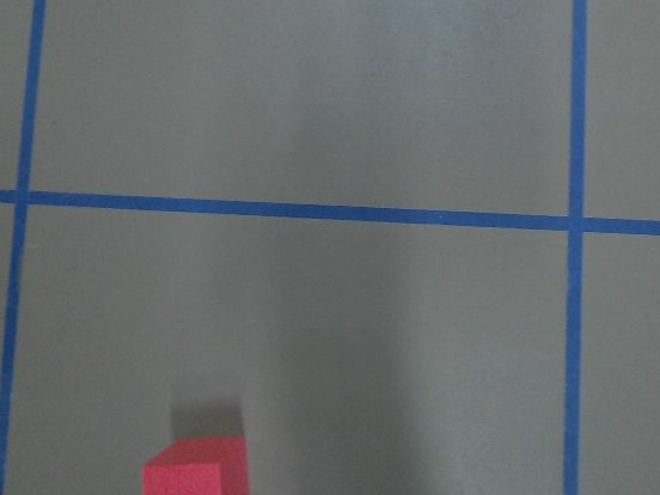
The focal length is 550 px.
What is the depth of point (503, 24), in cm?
37.1
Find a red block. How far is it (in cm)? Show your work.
Pixel: (206, 465)
Edges: (145, 465), (246, 465)
Size in pixels = 246 - 145 = 101 px
Actual size ~ 6.7 cm
Distance = focal length * actual size / size in pixels = 550 * 6.7 / 101 = 36.5 cm
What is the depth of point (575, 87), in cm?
36.5
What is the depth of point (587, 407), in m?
0.361
